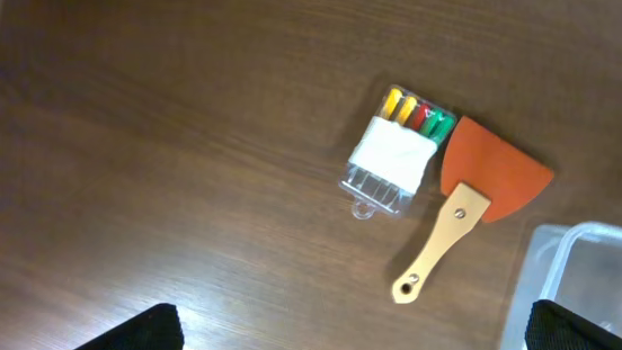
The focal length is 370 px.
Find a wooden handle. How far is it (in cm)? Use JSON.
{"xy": [462, 209], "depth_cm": 34.4}
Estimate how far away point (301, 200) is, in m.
0.38
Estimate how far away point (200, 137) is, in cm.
39.8
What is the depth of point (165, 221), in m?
0.41
